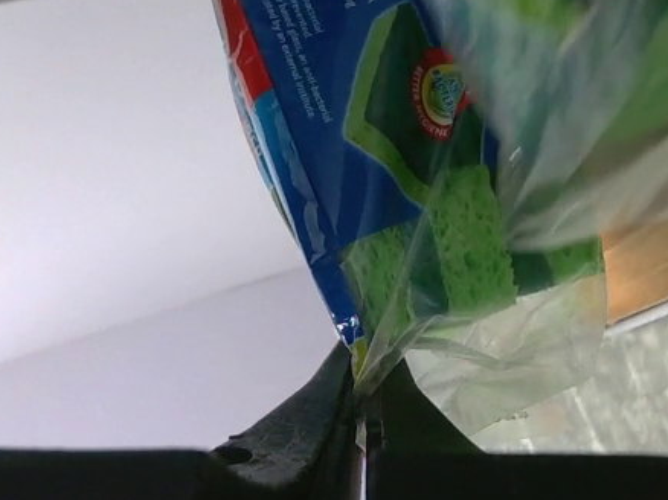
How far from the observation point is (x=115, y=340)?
90.7cm

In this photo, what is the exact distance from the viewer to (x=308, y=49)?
0.369 ft

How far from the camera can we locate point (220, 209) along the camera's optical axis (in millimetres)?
565

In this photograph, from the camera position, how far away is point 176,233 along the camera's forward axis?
59.7cm

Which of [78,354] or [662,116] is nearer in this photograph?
[662,116]

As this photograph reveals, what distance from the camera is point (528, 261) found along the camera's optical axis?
11.8cm

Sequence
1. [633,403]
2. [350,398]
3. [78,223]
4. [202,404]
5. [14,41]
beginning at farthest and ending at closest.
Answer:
[202,404], [78,223], [14,41], [633,403], [350,398]

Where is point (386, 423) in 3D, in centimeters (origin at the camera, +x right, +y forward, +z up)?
(0.8, 8.6, -2.5)

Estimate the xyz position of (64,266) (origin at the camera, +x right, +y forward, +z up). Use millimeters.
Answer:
(-254, 592, -16)

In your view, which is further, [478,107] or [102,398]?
[102,398]

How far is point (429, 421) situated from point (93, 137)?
350 millimetres

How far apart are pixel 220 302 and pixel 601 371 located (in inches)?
29.15

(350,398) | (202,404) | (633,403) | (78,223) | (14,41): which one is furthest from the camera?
(202,404)

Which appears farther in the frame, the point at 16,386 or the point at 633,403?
the point at 16,386

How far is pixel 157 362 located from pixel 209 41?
2.178ft

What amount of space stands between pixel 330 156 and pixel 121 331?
0.867 m

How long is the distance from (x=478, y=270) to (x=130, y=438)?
0.866 m

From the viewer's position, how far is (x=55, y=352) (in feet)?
2.970

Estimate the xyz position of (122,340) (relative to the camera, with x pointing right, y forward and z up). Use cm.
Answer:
(-30.9, 90.7, -13.4)

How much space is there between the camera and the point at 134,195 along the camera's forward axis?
48.1cm

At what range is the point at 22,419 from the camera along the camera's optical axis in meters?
0.886

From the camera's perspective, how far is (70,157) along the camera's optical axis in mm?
398

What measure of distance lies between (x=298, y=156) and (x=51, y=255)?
50.5 cm
